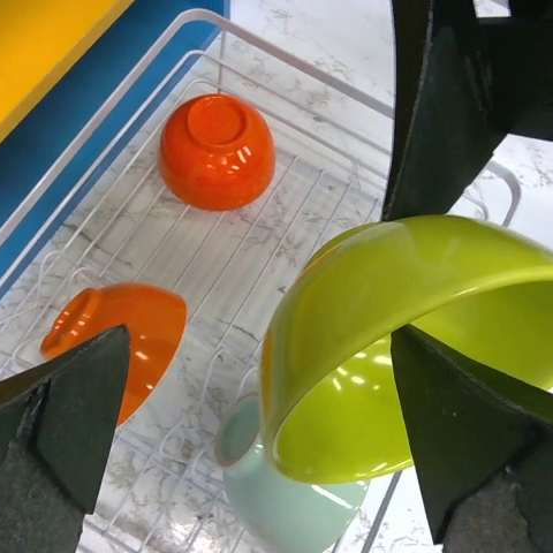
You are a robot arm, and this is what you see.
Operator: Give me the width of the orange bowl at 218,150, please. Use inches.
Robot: 3.9 in
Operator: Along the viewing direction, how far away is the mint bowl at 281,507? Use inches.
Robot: 10.5 in
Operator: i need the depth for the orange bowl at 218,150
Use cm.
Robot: 37.1 cm
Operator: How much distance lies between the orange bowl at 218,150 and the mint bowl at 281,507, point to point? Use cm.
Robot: 26.7 cm
